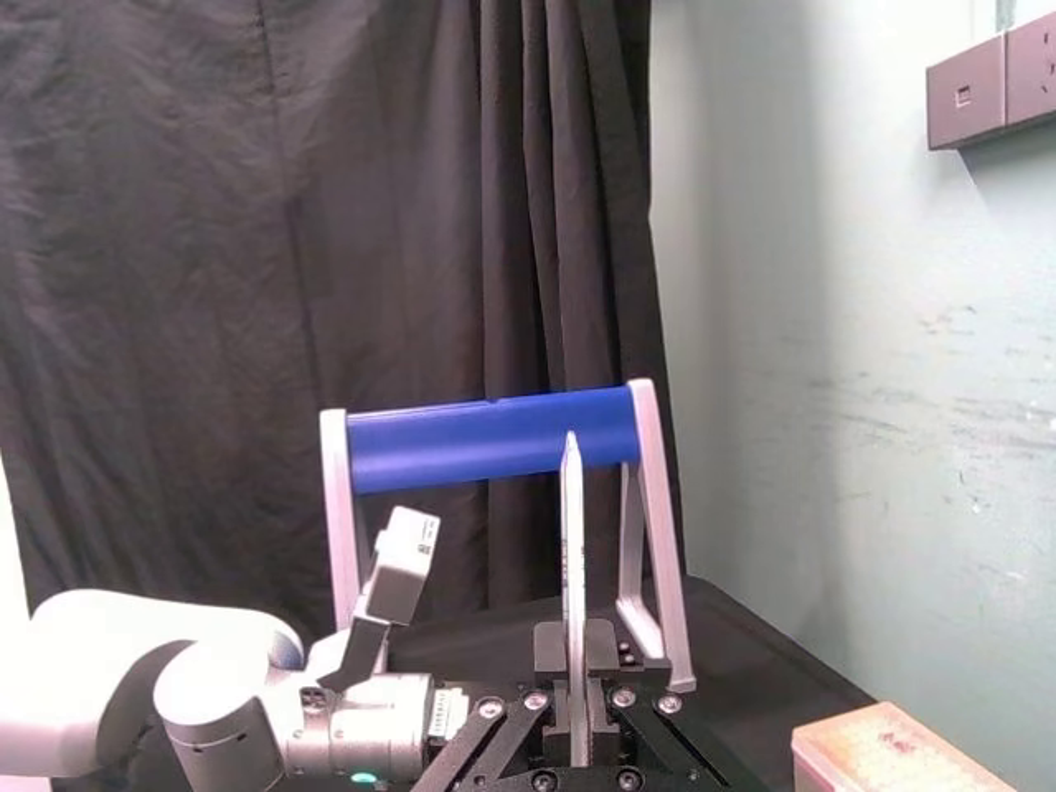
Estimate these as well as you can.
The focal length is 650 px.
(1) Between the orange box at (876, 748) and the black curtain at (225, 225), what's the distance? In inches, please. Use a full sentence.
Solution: Measured in 3D, the distance from the orange box at (876, 748) to the black curtain at (225, 225) is 49.9 inches.
